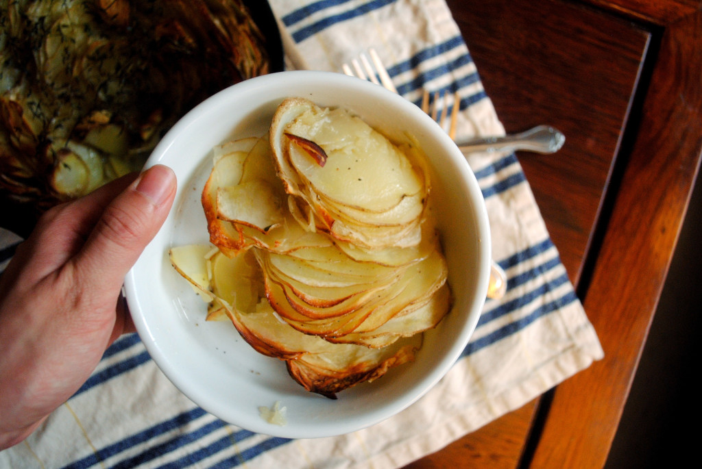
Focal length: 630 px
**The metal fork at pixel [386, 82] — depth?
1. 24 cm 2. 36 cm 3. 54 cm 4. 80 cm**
2.

